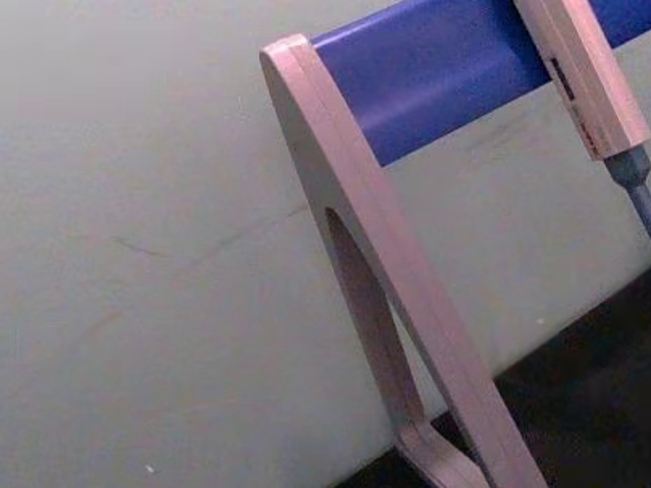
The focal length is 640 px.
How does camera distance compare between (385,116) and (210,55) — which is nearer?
(385,116)

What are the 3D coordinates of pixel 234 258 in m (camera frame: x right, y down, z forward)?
(-0.059, 0.009, 0.420)

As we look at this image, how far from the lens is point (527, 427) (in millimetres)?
410

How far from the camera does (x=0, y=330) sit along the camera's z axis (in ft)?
1.27

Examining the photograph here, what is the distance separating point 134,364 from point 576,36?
1.048 ft

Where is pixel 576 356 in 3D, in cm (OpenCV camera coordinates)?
(17.7, 7.9, 44.7)

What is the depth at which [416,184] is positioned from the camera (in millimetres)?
440

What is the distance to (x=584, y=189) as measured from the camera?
0.47 m

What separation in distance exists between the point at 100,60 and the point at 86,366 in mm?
187

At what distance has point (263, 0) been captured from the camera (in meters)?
0.39

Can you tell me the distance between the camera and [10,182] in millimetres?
371

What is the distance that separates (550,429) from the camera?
39.9cm

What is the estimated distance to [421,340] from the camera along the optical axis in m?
0.28

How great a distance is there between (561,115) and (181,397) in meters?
0.33

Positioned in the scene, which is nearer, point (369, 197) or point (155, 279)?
point (369, 197)

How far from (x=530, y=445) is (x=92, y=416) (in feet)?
0.89

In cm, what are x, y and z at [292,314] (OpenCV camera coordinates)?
(-2.2, 4.7, 43.9)

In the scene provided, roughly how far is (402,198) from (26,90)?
243 millimetres

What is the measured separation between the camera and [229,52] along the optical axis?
392mm

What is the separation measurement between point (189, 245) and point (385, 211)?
0.18 metres
